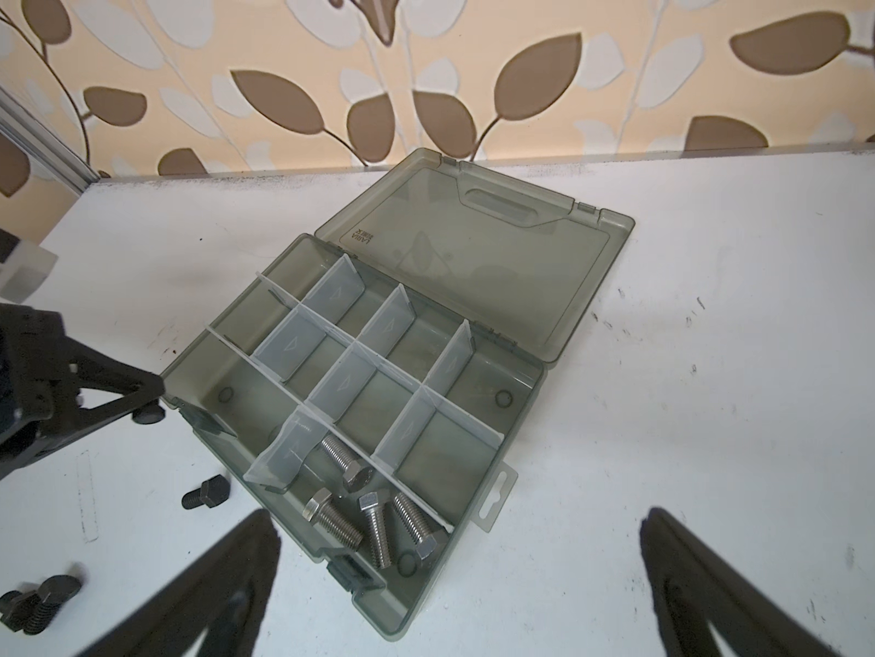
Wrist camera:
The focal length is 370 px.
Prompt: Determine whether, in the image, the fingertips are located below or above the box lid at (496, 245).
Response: The fingertips appear below the box lid at (496, 245) in the image.

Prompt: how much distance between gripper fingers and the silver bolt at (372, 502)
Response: It's 211 millimetres.

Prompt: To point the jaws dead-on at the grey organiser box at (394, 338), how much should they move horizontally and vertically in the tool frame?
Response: It's 61 millimetres left and 91 millimetres down.

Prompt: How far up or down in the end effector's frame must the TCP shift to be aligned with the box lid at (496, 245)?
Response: You'd move 30 millimetres down.

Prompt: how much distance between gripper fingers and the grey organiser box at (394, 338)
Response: It's 276 millimetres.

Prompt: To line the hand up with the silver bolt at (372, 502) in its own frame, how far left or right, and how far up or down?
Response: Go 64 millimetres left and 154 millimetres down.

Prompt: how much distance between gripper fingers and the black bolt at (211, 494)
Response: It's 309 millimetres.

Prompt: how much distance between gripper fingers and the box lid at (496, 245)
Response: It's 348 millimetres.

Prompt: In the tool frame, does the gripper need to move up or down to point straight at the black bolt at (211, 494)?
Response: You'd move down.

